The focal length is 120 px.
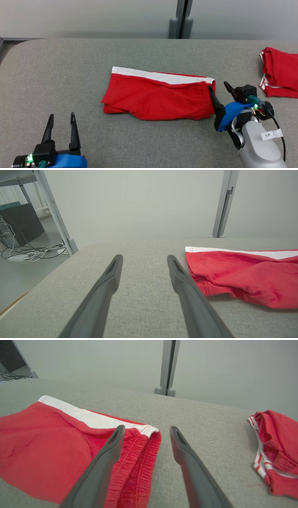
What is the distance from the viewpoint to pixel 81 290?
24.3 cm

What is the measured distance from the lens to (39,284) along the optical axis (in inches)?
11.17

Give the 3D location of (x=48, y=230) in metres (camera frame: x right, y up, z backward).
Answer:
(-1.606, 0.370, -1.793)

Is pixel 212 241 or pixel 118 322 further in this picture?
pixel 212 241

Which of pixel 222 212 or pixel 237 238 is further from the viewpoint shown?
pixel 222 212

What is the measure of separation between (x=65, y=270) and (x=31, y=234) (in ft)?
6.048

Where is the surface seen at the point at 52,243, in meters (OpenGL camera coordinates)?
(-1.168, 0.124, -1.358)

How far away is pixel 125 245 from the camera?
409 millimetres

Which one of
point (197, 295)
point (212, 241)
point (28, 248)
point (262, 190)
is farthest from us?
point (28, 248)

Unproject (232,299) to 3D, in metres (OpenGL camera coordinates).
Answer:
(0.139, -0.076, -0.191)

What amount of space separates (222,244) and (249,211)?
1.429 ft

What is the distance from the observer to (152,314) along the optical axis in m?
0.188

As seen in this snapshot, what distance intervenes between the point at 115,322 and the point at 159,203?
59.8cm

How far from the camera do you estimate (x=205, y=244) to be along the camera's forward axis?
35.5cm

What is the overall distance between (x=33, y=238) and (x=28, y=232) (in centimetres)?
11.4

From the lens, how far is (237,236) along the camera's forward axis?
67.7cm

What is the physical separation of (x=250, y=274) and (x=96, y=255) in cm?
38.5

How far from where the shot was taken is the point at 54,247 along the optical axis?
125.2 centimetres

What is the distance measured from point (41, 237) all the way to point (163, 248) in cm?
198.6

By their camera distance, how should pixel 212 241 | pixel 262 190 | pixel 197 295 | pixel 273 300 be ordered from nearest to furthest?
1. pixel 197 295
2. pixel 273 300
3. pixel 212 241
4. pixel 262 190

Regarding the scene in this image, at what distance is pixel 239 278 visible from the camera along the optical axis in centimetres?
18.3

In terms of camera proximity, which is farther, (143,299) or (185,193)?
(185,193)

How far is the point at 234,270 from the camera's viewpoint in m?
0.223
